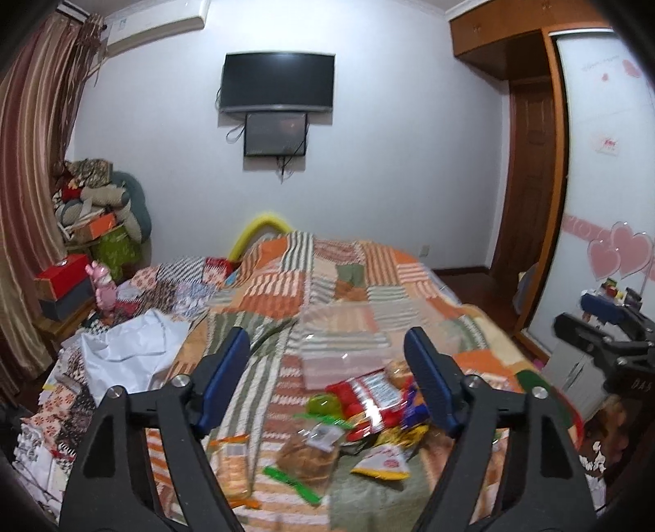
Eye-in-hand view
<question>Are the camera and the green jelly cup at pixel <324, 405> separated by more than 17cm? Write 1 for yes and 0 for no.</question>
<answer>1</answer>
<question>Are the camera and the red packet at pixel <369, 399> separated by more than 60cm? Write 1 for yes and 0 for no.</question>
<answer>0</answer>
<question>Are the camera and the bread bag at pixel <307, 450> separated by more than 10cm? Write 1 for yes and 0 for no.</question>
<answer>1</answer>
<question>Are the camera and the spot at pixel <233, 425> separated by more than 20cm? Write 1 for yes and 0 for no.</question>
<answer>1</answer>
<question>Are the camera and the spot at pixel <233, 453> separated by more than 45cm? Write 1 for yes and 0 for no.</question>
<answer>0</answer>
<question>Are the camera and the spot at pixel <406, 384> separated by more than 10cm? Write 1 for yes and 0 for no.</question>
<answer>1</answer>
